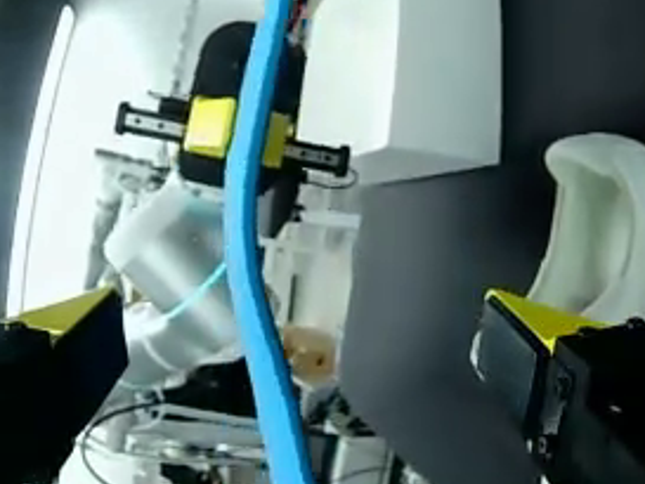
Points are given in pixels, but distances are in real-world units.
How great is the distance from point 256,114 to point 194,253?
309mm

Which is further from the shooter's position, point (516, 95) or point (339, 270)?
point (339, 270)

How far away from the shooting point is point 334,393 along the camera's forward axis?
2538 mm

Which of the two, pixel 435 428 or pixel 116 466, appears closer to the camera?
pixel 435 428

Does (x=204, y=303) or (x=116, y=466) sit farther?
(x=116, y=466)

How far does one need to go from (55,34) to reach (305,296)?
354.3 cm

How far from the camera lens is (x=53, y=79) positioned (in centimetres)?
425.6

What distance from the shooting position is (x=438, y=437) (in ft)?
1.911

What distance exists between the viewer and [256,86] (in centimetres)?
16.2

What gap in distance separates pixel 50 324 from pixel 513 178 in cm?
49.2

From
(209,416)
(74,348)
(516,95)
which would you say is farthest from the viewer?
(209,416)

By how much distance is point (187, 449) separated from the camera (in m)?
2.220

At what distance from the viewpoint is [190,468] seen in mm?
2206

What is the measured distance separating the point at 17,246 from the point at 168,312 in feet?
15.676

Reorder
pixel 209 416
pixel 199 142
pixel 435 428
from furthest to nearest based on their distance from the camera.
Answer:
pixel 209 416, pixel 435 428, pixel 199 142

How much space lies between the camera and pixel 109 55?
4428 mm

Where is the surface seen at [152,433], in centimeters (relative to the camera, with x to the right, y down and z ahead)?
(-74.4, 90.7, 208.1)

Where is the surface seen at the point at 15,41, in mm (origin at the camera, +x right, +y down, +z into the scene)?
(-3176, -1889, 4126)

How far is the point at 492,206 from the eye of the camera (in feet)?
1.769

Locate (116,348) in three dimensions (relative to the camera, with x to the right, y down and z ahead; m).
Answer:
(-0.051, 0.029, 0.119)

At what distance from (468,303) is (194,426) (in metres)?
1.931

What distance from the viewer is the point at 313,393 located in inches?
98.94

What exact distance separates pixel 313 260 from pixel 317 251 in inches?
4.16
